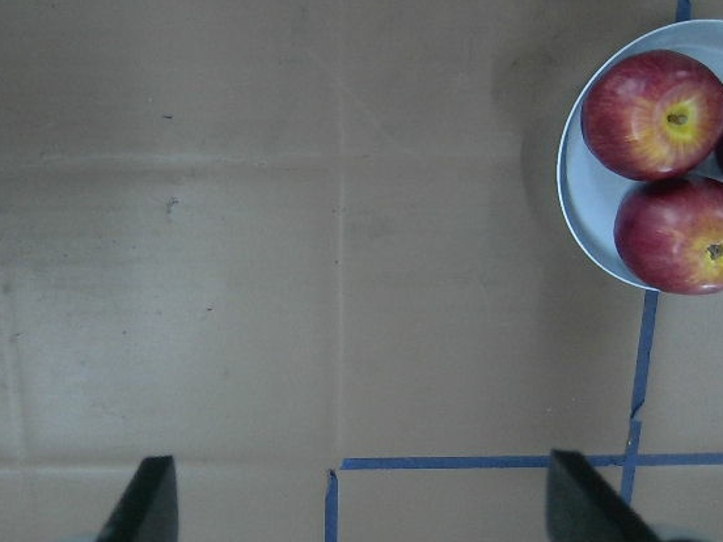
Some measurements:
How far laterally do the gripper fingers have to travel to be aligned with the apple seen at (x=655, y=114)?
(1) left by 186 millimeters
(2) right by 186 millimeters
2
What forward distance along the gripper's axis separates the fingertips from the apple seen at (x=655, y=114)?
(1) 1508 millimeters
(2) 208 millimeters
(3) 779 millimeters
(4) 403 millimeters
2
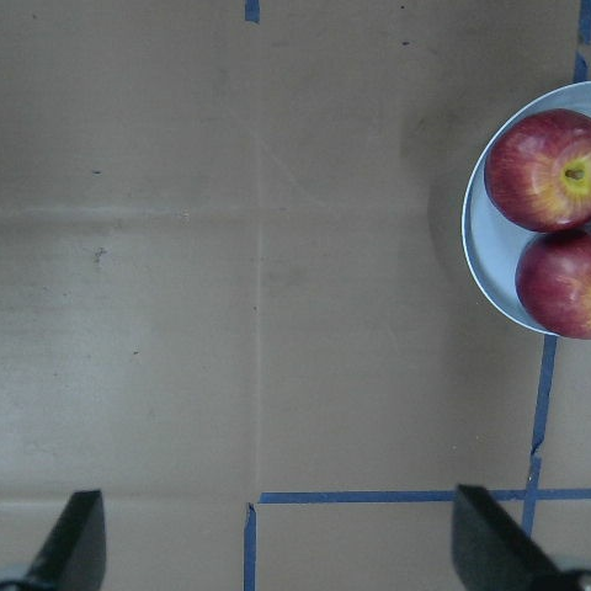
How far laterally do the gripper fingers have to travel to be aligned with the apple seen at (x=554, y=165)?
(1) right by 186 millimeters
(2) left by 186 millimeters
1
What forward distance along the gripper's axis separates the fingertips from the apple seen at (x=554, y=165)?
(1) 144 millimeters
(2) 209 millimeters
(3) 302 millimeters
2
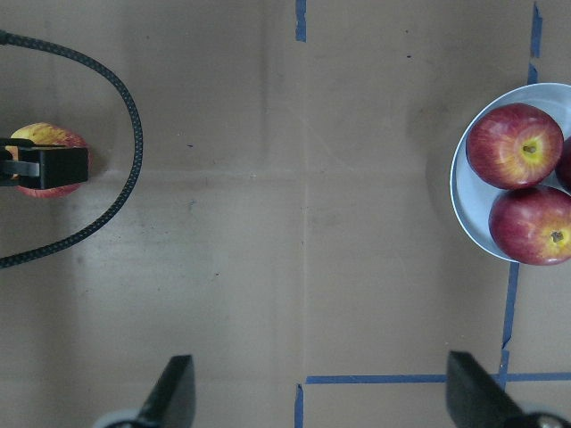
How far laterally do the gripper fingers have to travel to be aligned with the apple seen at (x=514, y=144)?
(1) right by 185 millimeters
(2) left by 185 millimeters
1
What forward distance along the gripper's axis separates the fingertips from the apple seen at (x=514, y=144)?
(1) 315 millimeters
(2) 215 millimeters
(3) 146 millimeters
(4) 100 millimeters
2
